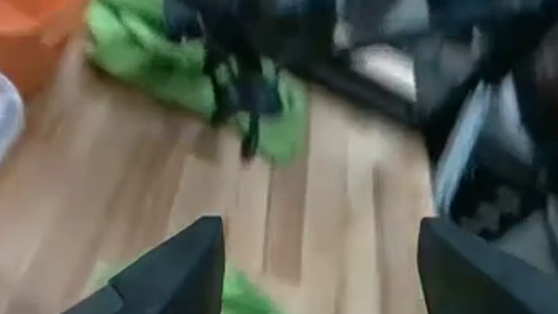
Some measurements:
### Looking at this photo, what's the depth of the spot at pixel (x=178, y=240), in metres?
Around 0.091 metres.

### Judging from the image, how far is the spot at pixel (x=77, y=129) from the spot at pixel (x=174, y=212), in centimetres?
Around 11.8 centimetres.

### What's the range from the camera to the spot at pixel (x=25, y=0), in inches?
Around 20.1 inches.

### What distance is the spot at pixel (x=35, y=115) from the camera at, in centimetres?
Around 47.0 centimetres.

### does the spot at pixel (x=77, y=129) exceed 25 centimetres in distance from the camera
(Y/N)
Y.

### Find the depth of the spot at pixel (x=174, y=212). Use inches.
Around 18.8 inches.

